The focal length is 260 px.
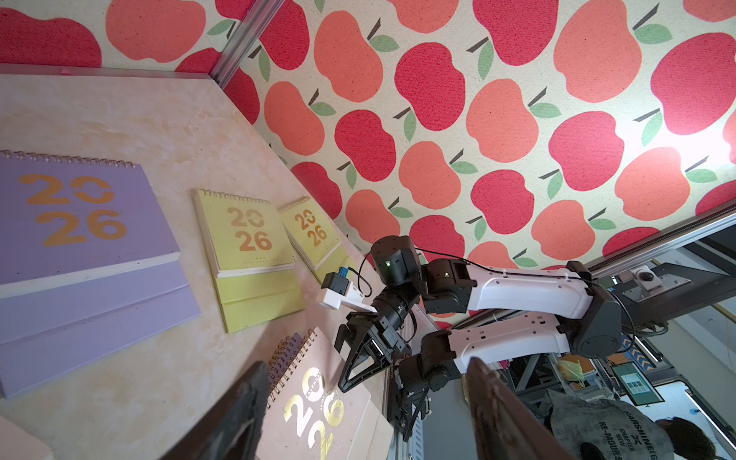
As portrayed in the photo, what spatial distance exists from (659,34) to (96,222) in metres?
0.966

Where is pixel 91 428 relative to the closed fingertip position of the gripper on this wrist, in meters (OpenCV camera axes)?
(-0.230, 0.111, 0.121)

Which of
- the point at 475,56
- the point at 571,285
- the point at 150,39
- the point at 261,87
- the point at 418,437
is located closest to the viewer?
the point at 571,285

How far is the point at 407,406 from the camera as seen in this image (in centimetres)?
53.6

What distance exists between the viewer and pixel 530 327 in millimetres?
461

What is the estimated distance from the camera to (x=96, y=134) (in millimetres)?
344

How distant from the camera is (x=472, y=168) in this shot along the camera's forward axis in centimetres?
67.0

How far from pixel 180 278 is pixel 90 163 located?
0.167 m

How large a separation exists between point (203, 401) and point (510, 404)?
0.337 metres

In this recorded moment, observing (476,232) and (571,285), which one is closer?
(571,285)

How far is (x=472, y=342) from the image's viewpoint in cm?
49.9

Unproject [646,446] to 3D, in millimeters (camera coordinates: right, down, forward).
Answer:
(1915, 1396, 1732)

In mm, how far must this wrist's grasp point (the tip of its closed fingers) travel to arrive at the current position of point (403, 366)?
533

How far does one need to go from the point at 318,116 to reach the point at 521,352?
0.667 m

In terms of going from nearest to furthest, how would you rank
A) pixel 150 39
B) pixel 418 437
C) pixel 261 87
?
pixel 150 39 < pixel 418 437 < pixel 261 87

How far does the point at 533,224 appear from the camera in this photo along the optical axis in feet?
2.324

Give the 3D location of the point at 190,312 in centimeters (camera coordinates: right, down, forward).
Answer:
(-21.5, 10.2, 32.0)

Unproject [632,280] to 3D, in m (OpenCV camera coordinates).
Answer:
(0.731, 0.141, 0.695)

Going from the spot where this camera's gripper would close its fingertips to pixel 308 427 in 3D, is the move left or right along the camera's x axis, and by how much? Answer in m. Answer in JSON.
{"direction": "left", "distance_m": 0.068}

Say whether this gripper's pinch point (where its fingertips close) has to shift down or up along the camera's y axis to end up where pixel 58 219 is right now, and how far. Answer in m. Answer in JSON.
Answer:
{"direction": "up", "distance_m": 0.056}

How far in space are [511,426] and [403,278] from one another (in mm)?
333

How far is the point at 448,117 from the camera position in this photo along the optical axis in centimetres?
62.9

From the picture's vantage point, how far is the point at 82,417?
0.217 meters

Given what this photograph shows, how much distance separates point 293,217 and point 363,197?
0.254 metres

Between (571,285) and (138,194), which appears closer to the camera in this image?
(138,194)

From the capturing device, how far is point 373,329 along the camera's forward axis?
1.180 feet

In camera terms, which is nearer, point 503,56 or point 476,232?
point 503,56
